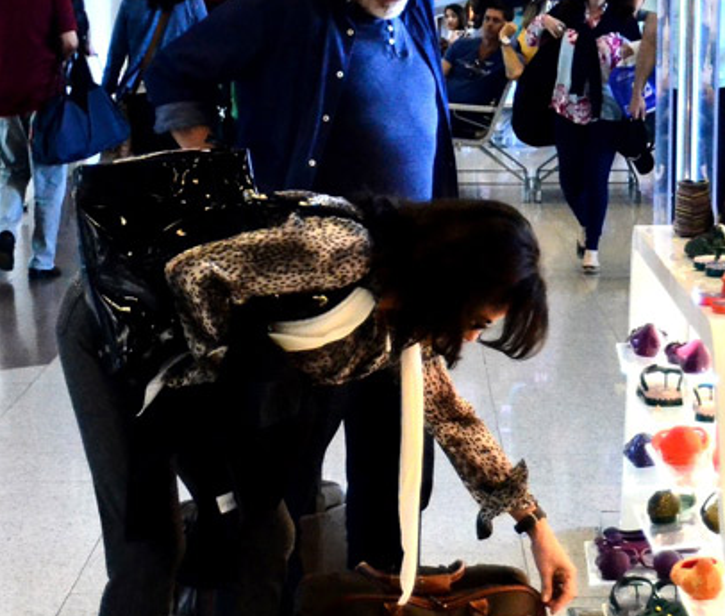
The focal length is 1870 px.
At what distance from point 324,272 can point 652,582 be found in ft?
3.69

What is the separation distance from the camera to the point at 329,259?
104 inches

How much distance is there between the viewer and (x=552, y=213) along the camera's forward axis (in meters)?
11.3

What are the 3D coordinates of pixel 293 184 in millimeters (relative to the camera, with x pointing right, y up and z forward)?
(-129, 231, 3513)

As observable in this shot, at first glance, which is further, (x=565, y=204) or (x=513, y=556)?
(x=565, y=204)

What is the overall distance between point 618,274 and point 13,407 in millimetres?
3724

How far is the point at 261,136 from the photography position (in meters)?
3.61

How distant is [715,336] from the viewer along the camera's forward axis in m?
2.70

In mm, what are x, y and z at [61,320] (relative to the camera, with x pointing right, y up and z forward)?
(-452, -19, 2805)

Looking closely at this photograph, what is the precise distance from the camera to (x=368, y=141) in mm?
3572

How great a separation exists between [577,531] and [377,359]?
79.2 inches

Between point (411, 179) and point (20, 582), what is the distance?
142 centimetres

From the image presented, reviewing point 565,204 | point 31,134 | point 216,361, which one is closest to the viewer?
point 216,361

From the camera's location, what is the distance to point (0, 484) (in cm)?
515

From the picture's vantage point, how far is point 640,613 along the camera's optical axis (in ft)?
11.2

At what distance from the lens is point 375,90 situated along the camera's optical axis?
3.58 m

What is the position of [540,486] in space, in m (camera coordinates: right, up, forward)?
(0.48, -0.48, 5.08)

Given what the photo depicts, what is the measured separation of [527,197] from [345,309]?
9535 millimetres

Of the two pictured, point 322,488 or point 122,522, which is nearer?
point 122,522

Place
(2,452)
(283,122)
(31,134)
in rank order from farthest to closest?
(31,134), (2,452), (283,122)

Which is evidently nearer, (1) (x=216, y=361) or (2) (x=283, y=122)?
(1) (x=216, y=361)

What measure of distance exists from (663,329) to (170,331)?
5.43 feet

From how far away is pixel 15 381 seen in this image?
6544 millimetres
